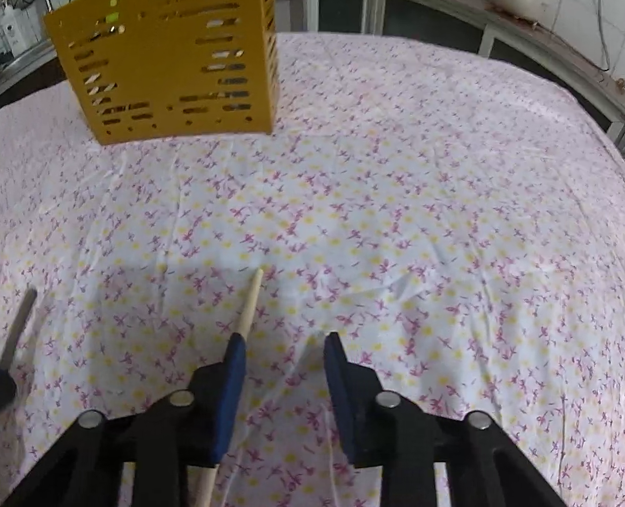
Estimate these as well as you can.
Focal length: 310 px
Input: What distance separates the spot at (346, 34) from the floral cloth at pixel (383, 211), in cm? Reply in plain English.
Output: A straight line from the spot at (346, 34) to the floral cloth at pixel (383, 211) would be 30.3cm long.
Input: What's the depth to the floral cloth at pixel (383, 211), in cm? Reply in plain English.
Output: In this image, the depth of the floral cloth at pixel (383, 211) is roughly 17.4cm.
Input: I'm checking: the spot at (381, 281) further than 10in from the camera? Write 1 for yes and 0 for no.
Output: 0
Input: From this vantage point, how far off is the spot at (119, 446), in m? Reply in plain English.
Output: In this image, the depth of the spot at (119, 446) is roughly 0.057m.
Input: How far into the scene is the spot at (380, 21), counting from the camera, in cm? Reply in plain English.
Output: Along the camera's viewing axis, the spot at (380, 21) is 100.4cm out.
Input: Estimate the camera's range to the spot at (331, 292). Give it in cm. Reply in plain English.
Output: The camera sees the spot at (331, 292) at a depth of 14.7cm.
